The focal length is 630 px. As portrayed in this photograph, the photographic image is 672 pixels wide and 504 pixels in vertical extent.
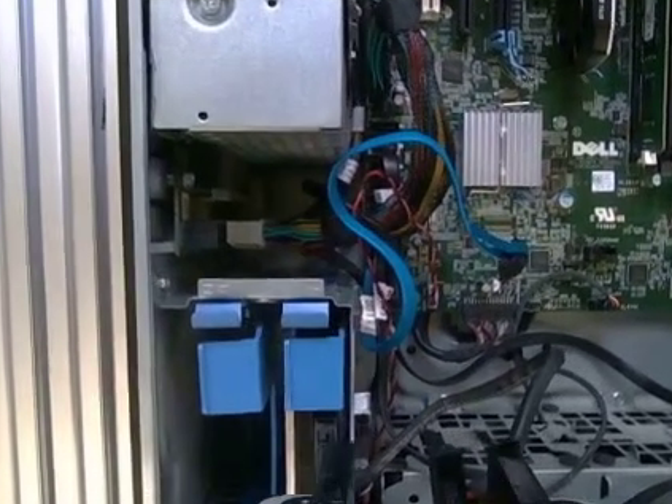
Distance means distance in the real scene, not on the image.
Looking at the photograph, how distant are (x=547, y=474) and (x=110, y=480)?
25.8 cm

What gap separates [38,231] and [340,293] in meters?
0.235

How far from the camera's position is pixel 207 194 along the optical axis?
0.251m

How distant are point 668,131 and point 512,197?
3.59 inches

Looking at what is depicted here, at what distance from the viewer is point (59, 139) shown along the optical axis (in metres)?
0.376

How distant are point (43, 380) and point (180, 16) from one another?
262mm

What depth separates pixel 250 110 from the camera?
0.210m

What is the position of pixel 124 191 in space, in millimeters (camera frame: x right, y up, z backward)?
(-68, 20, -209)

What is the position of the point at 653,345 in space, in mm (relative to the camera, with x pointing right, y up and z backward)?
(194, -57, -372)

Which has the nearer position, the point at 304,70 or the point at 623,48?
the point at 304,70

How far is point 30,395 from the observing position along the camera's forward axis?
0.381 m

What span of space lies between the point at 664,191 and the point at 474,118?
0.121 metres

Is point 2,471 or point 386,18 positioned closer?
point 386,18

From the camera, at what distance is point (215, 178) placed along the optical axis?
10.05 inches

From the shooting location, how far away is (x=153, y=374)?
0.217 meters

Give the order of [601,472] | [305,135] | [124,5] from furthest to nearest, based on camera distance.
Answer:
[601,472] > [305,135] > [124,5]

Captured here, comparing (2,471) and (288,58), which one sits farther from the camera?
(2,471)

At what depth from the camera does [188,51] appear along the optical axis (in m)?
0.208

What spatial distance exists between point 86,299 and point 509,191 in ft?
0.837

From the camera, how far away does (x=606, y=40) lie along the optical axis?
11.16 inches

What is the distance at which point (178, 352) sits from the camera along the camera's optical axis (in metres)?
0.246

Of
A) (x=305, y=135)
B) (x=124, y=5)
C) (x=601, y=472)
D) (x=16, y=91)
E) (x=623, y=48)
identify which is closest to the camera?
(x=124, y=5)

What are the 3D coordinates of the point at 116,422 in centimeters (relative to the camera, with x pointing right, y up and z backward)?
(-13.2, -10.3, -38.3)
